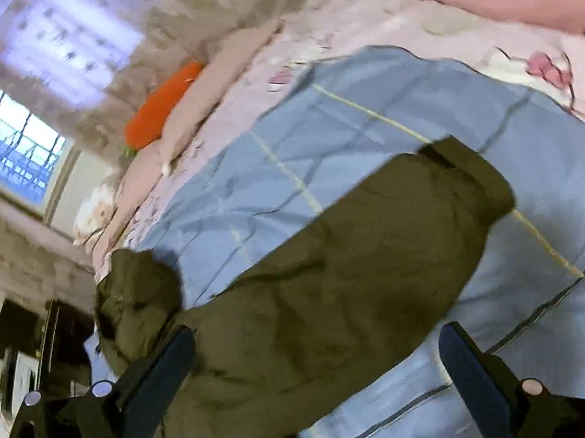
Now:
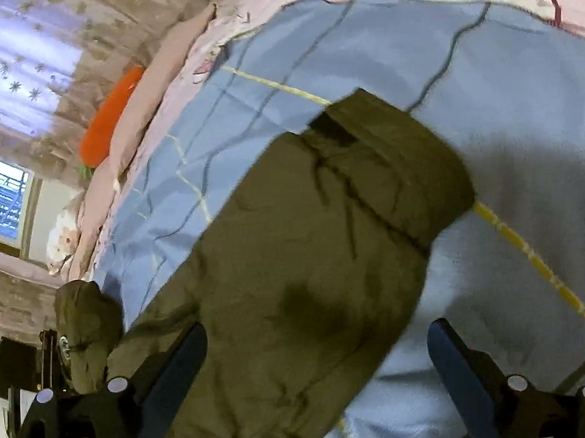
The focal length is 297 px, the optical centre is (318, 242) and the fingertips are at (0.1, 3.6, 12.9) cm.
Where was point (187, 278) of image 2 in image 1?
[311, 240]
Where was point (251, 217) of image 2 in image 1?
[380, 201]
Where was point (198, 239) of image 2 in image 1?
[320, 214]
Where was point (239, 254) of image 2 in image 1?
[369, 224]
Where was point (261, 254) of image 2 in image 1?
[390, 224]
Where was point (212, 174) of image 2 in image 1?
[320, 169]
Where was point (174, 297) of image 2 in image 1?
[294, 255]
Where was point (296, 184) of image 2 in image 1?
[419, 186]
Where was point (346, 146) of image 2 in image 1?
[447, 168]
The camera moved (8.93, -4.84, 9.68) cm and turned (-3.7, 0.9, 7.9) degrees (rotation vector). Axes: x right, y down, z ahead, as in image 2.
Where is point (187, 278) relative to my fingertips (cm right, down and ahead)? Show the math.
Match in image 1: (311, 240)
Lens distortion: too large to triangulate
Estimated depth ~ 22.4 cm
Right of the camera ~ -10.7 cm
Down from the camera ~ 3.0 cm
From the fingertips = (right, down, depth) - fingertips = (-10.7, 3.0, 22.4) - (0.1, 3.6, 12.9) = (-10.8, -0.6, 9.5) cm
Between the fingers? no
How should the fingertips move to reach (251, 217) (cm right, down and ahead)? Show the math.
Match in image 1: (380, 201)
Lens distortion: small
With the camera's turn undone = (380, 201) rotated by (3.7, -0.9, -7.9) degrees = (368, 174)
Disparity in x = 368 - 251 = 117 px
Pixels from centre = 368 - 318 = 50 px
Depth = (focal length * move right - pixels from centre * move ahead) / disparity = (297 * 8.93 - 50 * 9.68) / 117 = (2652.21 - 484) / 117 = 2168.21 / 117 = 18.5 cm
Right of the camera = (x - centre x) * depth / focal length = (251 - 318) * 18.5 / 297 = -4.2 cm
Down from the camera = (y - centre y) * depth / focal length = (217 - 242) * 18.5 / 297 = -1.6 cm
From the fingertips = (right, down, depth) - fingertips = (-4.2, -1.6, 18.5) - (0.1, 3.6, 12.9) = (-4.3, -5.2, 5.6) cm
Between the fingers? no
